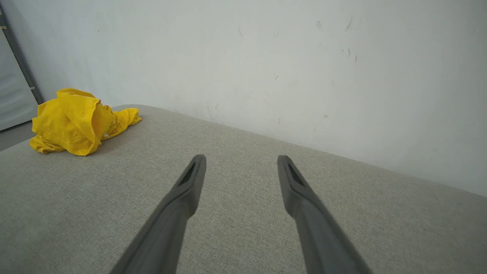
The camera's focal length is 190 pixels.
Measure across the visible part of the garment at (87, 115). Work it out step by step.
Actual size ≈ 12.9 cm
Edges: (82, 155), (90, 93)
Size in pixels = sqrt((90 - 82)^2 + (155 - 93)^2) = 63 px
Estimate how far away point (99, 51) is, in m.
0.80
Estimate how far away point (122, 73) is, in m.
0.80
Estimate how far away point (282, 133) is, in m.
0.60
